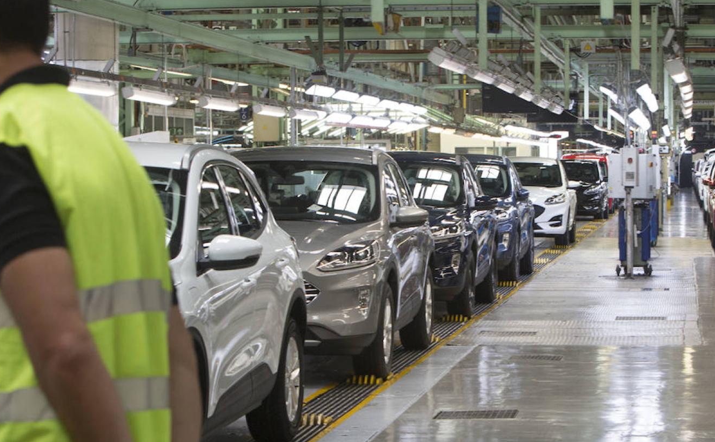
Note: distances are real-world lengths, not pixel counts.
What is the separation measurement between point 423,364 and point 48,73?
9.24 m

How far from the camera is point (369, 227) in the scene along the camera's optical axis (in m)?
10.0

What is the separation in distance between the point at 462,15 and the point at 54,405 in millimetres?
23765

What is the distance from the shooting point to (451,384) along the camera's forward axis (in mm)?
10106

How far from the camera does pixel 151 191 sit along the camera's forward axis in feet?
7.09

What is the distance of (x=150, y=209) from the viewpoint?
2126 millimetres

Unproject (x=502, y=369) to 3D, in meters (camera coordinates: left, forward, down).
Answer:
(-1.18, 10.83, 1.20)

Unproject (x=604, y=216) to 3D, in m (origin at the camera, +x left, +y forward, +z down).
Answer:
(-7.01, 37.91, -0.12)

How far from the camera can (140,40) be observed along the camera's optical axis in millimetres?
27237

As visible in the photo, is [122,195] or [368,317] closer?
[122,195]

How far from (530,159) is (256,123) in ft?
23.5

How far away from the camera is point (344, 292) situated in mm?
9435

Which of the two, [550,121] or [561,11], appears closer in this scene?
[561,11]

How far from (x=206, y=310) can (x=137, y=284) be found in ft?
13.6

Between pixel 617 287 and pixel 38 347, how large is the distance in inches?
656

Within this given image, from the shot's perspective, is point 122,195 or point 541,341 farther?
point 541,341

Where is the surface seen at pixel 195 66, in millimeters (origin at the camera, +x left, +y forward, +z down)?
(3363, 28044, -3208)

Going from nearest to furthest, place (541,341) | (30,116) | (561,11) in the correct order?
1. (30,116)
2. (541,341)
3. (561,11)

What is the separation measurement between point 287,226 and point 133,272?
26.8 ft

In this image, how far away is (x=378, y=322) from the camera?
971 cm

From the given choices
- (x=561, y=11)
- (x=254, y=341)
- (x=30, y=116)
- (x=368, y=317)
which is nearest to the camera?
(x=30, y=116)

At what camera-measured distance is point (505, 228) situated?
56.2ft

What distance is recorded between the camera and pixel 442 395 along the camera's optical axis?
961 centimetres
